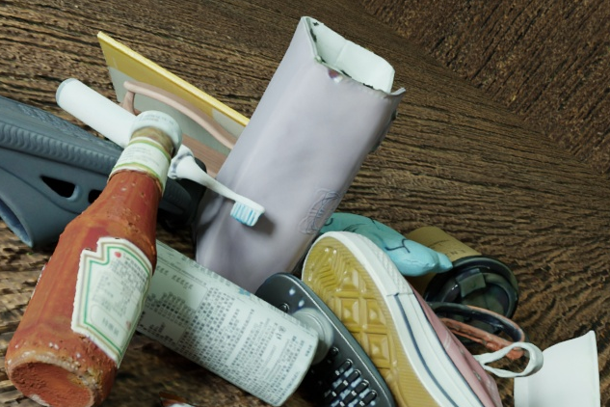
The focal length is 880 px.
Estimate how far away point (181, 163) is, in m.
0.649
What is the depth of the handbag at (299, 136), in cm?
68.1
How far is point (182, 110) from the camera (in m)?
0.753
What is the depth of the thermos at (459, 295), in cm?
85.4
